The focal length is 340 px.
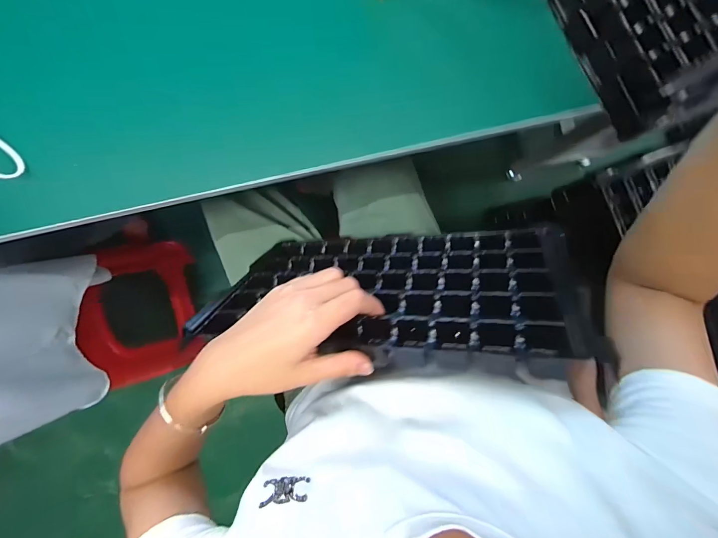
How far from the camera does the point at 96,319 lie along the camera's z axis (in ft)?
2.38

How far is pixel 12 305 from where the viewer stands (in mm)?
502

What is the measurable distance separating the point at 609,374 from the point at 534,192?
102.8 cm

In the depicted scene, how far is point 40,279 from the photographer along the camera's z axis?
543 millimetres

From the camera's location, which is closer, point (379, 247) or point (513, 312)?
point (513, 312)

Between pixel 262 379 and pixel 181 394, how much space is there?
0.08 metres

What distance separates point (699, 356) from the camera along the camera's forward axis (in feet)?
0.92

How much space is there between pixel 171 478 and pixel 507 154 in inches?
46.21

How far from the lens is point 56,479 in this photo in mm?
1199

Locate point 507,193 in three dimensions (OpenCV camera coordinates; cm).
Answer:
(50.7, -25.8, 117.3)

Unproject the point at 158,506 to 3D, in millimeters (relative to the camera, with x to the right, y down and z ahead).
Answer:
(-197, 233, 336)

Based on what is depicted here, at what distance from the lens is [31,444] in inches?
42.97

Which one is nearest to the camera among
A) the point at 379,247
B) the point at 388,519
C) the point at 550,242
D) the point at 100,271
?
the point at 388,519

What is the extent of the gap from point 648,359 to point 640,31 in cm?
34.6

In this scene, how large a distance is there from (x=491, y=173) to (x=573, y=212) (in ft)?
2.02

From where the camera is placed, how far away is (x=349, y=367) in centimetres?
27.7

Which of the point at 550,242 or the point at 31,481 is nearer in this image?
the point at 550,242

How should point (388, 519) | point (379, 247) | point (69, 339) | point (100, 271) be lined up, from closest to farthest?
point (388, 519) < point (379, 247) < point (69, 339) < point (100, 271)

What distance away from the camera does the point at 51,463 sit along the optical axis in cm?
116.6

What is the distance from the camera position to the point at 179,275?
101.1 cm

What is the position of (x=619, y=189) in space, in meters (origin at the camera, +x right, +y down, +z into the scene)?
(0.408, -0.125, 0.538)

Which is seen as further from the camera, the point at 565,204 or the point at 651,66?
the point at 565,204

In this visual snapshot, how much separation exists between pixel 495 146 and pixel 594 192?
25.36 inches
